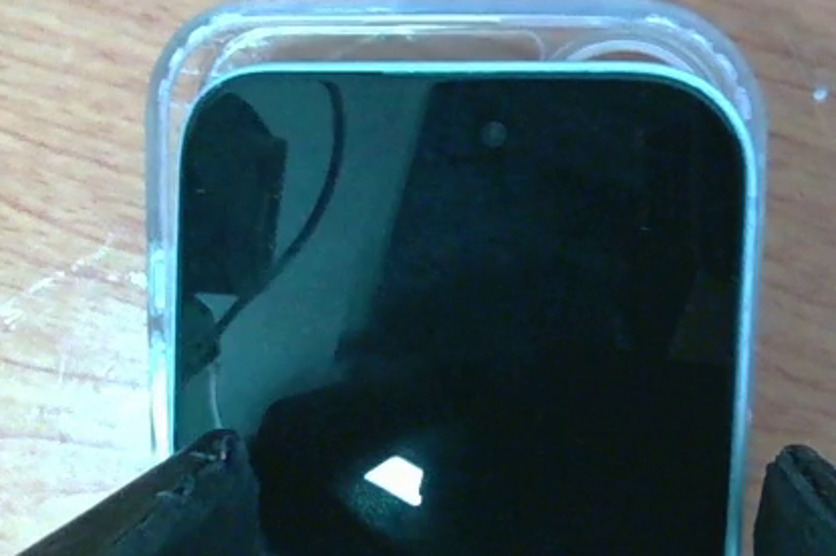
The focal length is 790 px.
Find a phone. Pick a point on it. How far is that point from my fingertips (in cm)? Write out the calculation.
Where the fingertips would meet: pixel (515, 470), depth ≈ 9.6 cm
Phone: pixel (466, 315), depth ≈ 8.9 cm
Ahead = object depth − fingertip depth = 8.9 − 9.6 = -0.7 cm
Right of the fingertips ≈ -0.6 cm
Down from the fingertips ≈ -2.0 cm
Distance = √(ahead² + right² + down²) = √((-0.7)² + (-0.6)² + (-2.0)²) = 2.2 cm
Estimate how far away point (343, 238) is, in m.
0.091
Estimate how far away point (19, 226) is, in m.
0.115
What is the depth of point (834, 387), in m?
0.100
